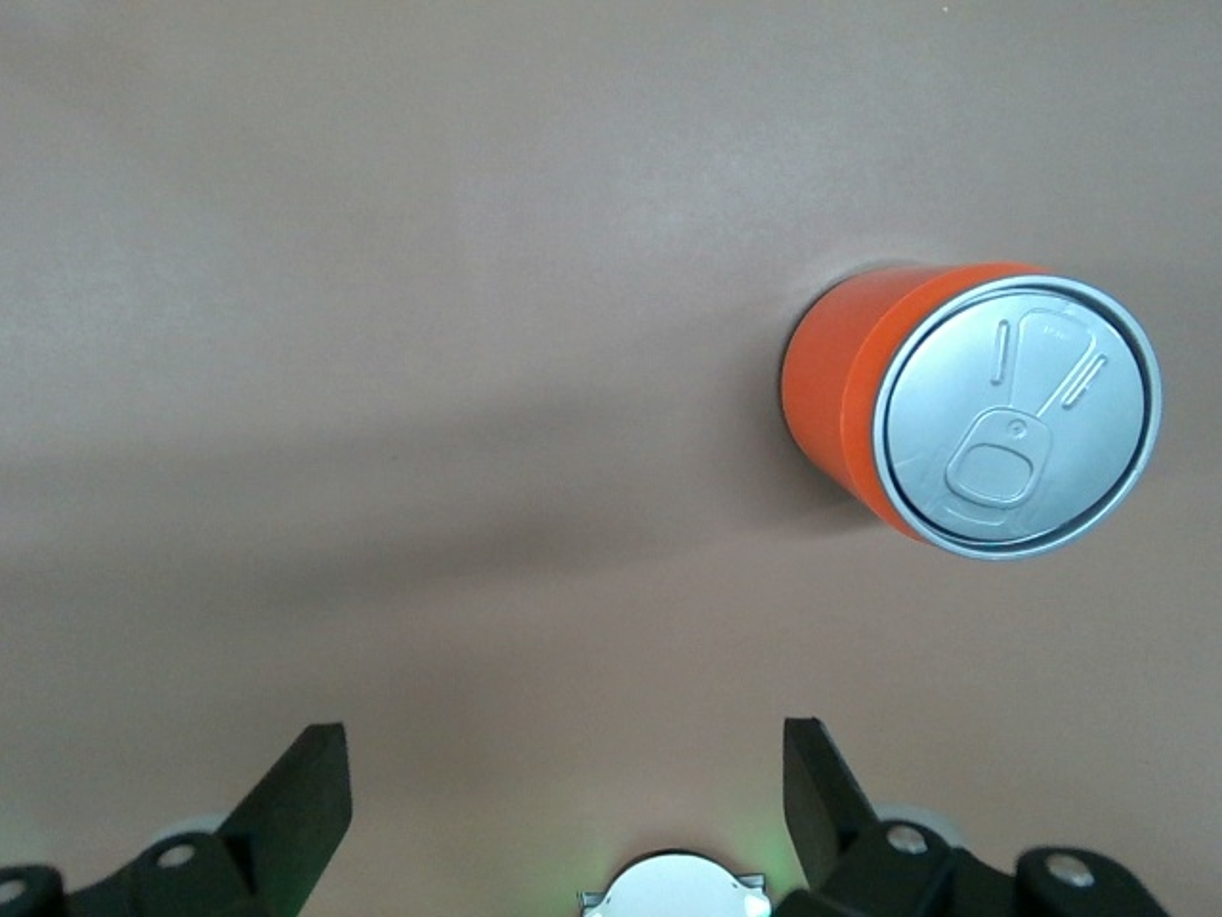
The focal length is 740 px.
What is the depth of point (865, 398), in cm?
43.3
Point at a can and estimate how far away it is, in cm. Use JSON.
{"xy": [982, 400], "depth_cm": 41.6}
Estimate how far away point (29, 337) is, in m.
0.61
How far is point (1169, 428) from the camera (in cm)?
62.6
